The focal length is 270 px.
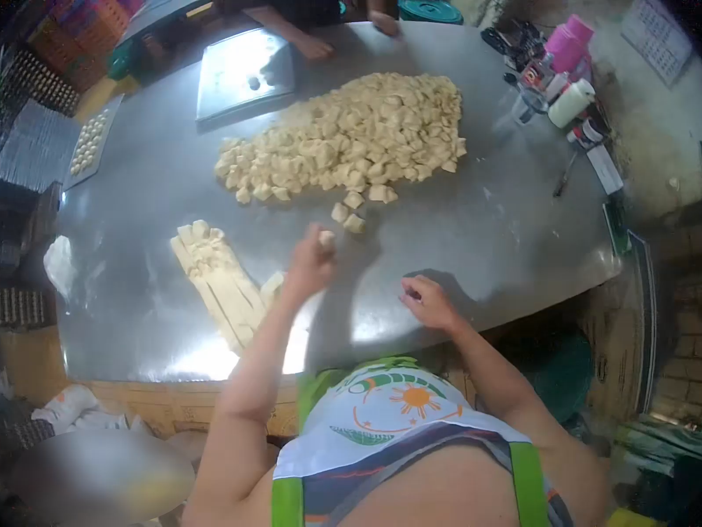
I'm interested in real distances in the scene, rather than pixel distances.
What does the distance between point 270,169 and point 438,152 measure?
0.43 meters

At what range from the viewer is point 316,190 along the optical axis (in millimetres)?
658

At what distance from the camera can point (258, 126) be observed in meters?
0.68

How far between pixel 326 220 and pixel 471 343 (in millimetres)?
415

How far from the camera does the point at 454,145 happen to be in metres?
0.65

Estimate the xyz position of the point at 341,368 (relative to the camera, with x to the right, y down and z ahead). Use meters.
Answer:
(-0.020, 0.236, 0.576)

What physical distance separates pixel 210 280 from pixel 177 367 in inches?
10.92

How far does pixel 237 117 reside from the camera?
2.258ft

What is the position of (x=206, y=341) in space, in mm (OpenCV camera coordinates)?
(-361, 196, 588)

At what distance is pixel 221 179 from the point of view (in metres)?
0.66

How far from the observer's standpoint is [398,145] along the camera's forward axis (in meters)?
0.59

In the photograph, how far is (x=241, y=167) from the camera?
63.3 cm

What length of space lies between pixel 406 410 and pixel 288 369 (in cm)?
45.3

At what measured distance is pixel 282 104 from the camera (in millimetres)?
683

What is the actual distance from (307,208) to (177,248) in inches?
14.44

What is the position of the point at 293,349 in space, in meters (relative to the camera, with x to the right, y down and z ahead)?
(-0.161, 0.242, 0.718)

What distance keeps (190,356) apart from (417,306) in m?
0.59

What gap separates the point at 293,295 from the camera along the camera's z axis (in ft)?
1.36
